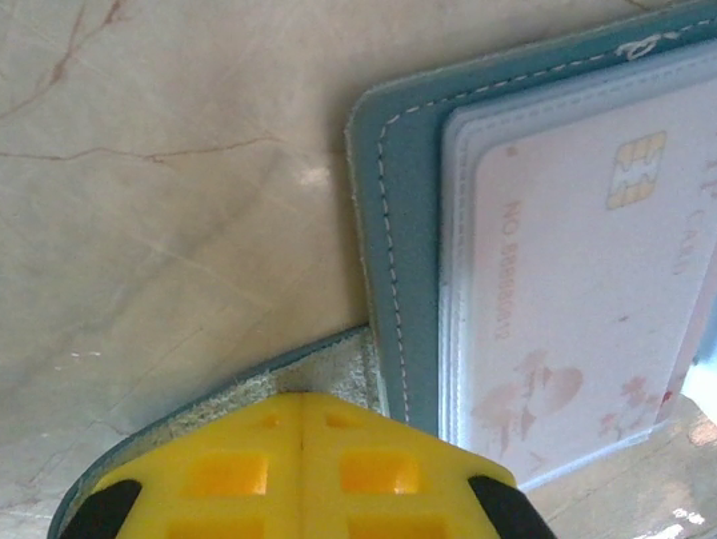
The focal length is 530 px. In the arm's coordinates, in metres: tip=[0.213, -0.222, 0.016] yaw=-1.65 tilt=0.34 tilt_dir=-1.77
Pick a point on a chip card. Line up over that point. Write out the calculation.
Chip card: at (585, 302)
Where the gripper would land: (296, 410)
Offset right in the image ≈ 0.048 m
Offset up in the image ≈ 0.021 m
Image right, in the arm's axes = (cos(yaw), sin(yaw)) = (cos(-1.65), sin(-1.65)) = (-0.079, -0.997)
Image up, in the arm's axes = (-sin(yaw), cos(yaw)) = (0.997, -0.079)
Move = offset right × image right + offset up × image up = 0.048 × (-0.079, -0.997) + 0.021 × (0.997, -0.079) = (0.017, -0.050) m
Target = tip + move = (0.213, -0.222) + (0.017, -0.050) = (0.230, -0.272) m
Distance to move = √(0.017² + (-0.050)²) = 0.053 m
Lined up before moving (within 0.02 m)? 0.053 ≥ 0.02, so no
